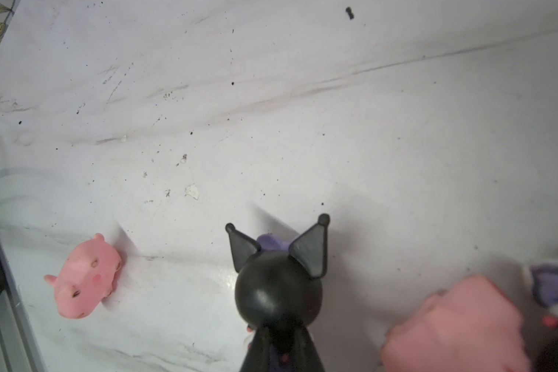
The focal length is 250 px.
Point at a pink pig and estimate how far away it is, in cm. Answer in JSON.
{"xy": [83, 282], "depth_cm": 15.7}
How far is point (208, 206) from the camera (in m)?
0.154
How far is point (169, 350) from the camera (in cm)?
14.7
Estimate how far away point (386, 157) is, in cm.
11.4
